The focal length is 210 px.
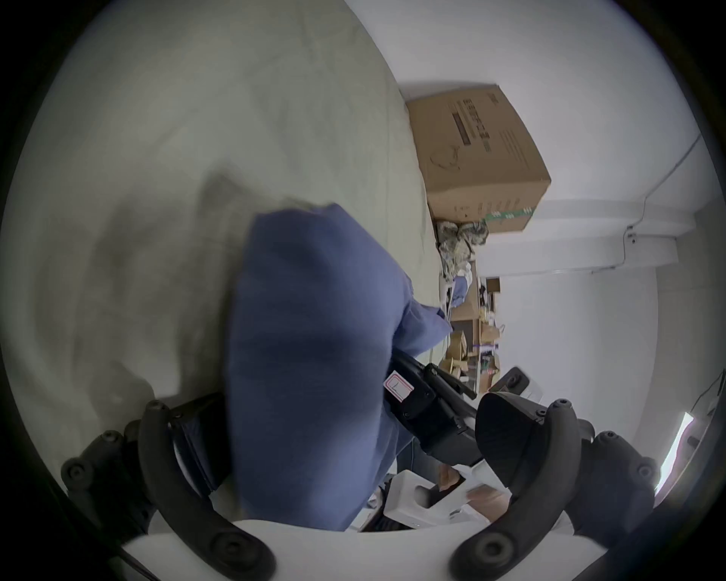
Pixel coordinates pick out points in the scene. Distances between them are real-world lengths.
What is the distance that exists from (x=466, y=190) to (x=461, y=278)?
0.558 metres

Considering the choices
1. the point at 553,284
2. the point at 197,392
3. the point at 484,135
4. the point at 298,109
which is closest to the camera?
the point at 197,392

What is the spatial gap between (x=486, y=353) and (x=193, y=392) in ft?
9.060

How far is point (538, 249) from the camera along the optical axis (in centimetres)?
241.5

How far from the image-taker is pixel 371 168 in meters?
0.232

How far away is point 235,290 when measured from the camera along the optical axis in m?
0.078

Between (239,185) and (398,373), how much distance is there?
165 millimetres

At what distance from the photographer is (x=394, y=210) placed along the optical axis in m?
0.304

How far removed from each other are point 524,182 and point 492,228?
419mm

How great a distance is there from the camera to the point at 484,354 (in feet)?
7.355

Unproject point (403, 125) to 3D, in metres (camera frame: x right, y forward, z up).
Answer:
(0.122, 0.519, 0.503)

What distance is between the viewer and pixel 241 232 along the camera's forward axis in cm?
8.4

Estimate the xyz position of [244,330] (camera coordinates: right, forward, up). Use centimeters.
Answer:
(-4.6, 7.4, -1.5)

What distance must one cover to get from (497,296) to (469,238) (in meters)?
2.228

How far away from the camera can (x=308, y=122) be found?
126 mm

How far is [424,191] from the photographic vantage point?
0.639 m

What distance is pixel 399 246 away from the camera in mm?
308

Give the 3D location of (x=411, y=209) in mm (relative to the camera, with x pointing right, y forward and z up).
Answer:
(101, 419, 170)

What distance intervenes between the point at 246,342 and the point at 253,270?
2.8 cm

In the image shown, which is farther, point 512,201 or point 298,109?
point 512,201

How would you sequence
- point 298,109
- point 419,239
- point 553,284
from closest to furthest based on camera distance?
point 298,109
point 419,239
point 553,284

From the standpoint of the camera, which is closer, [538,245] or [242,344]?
[242,344]
